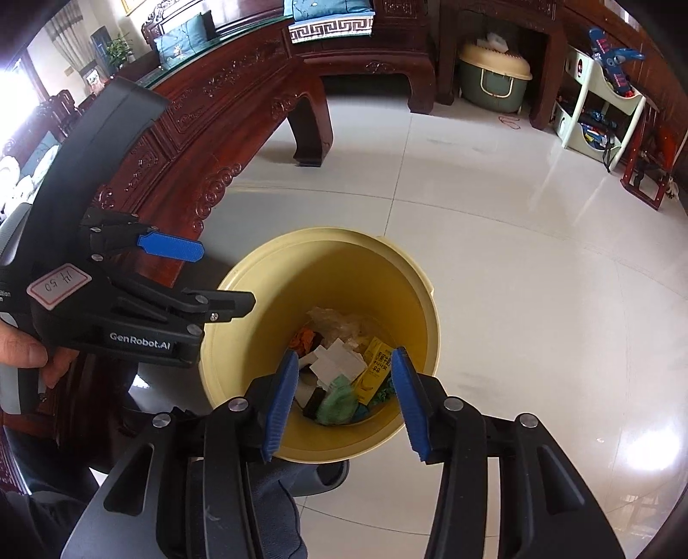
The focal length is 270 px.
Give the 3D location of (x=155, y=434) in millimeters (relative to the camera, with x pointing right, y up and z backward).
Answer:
(-55, -43, -54)

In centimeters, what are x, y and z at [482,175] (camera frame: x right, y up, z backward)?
(44.1, 35.7, -69.5)

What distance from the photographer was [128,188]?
25.0 centimetres

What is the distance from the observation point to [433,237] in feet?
2.045

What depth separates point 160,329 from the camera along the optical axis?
89 mm

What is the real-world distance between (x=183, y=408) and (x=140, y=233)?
22.31 inches

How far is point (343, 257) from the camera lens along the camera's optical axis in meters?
0.364

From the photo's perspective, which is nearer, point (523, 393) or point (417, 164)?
point (523, 393)

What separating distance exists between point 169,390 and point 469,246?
33.80 inches

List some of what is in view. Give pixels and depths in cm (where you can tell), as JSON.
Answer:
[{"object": "white toy shelf", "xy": [606, 95]}, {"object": "bin", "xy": [336, 234], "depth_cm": 33.3}, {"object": "green lidded container", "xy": [494, 72]}]

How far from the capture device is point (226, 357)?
1.056ft

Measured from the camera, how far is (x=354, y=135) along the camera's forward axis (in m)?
0.845

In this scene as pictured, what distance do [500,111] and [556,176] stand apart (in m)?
0.426

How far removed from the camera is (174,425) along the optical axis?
61mm

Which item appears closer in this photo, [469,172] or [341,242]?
[341,242]

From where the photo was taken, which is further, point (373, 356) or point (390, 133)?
point (390, 133)

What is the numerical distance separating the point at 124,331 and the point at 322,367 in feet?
1.308

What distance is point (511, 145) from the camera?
755mm
